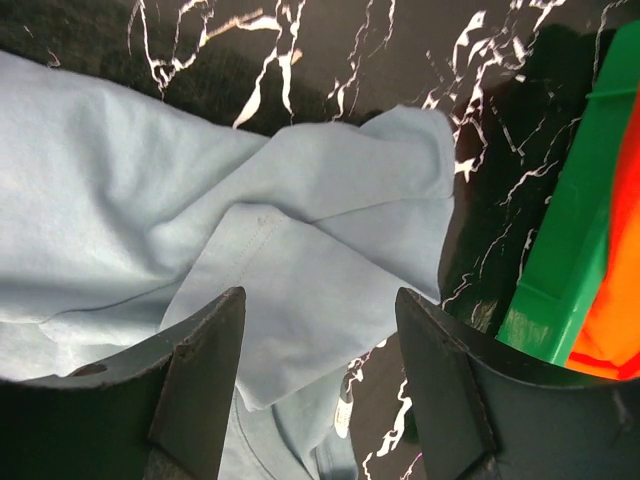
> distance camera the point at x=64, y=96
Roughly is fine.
17 centimetres
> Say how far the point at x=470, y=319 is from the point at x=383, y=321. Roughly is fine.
9 centimetres
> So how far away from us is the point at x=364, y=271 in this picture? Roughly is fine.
22 centimetres
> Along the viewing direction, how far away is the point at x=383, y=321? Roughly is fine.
22 centimetres
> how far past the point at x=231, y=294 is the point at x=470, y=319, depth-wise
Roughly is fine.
14 centimetres
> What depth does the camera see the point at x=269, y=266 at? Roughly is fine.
21 centimetres
